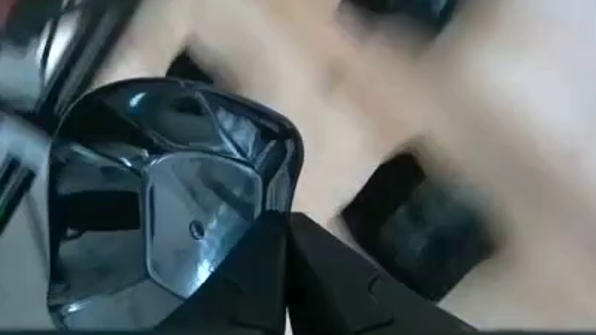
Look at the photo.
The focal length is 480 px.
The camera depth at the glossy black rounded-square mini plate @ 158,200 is 12 cm.
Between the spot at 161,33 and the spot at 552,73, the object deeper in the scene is the spot at 161,33.
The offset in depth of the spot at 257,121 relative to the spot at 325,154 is -28 cm.
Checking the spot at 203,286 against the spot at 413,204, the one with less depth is the spot at 203,286.
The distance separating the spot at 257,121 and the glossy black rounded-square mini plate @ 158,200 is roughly 3 cm.
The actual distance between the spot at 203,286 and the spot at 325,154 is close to 34 cm.
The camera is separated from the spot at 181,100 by 12 cm.
